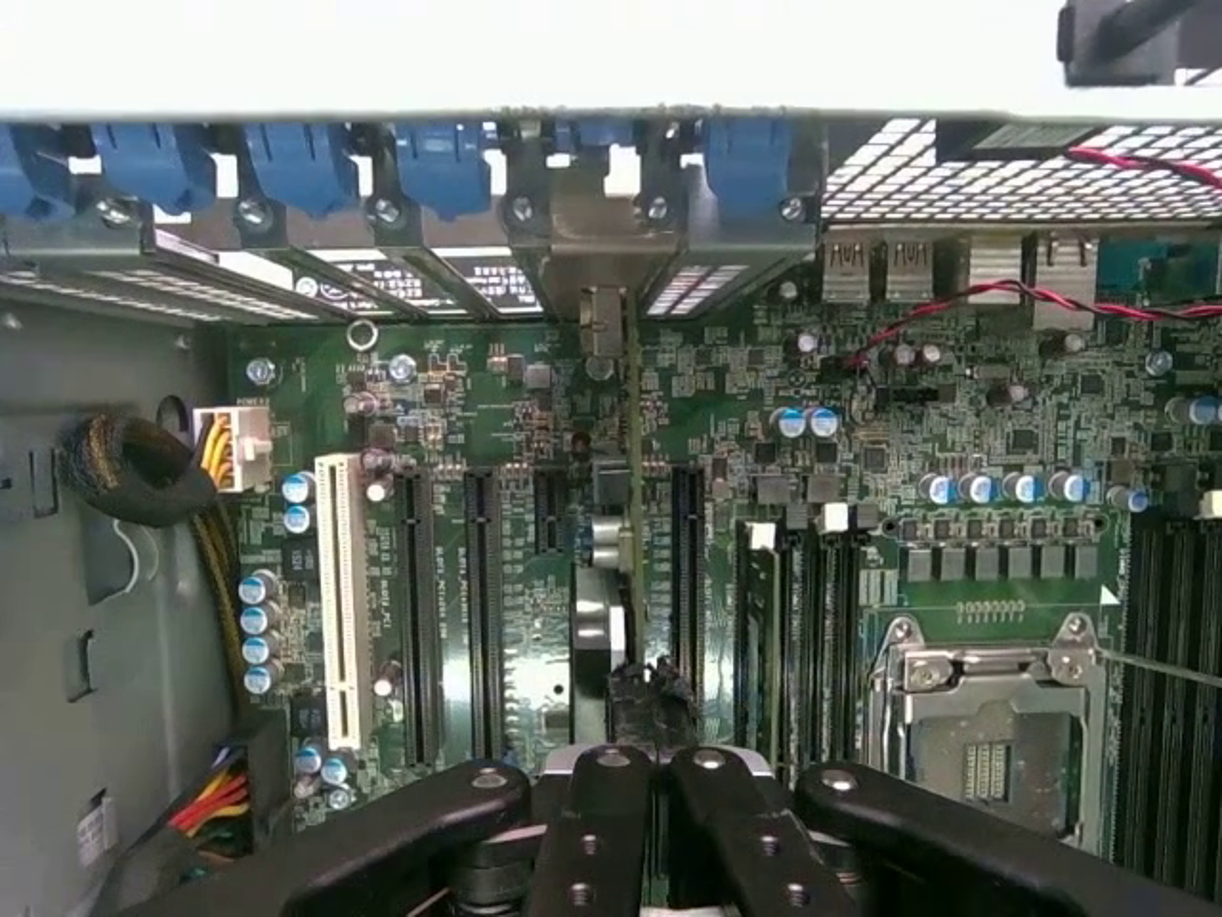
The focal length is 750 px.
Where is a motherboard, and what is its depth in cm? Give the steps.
Position in the image: (871, 553)
Edge pixels: (240, 535), (1131, 565)
Size in the image = √((1131 − 240)² + (565 − 535)²) = 892 px
Actual size ≈ 27.4 cm
Distance from the camera = focal length × actual size ÷ size in the image = 750 × 27.4 ÷ 892 = 23.0 cm
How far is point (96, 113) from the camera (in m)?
0.072
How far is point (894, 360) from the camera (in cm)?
21.7
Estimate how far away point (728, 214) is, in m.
0.112
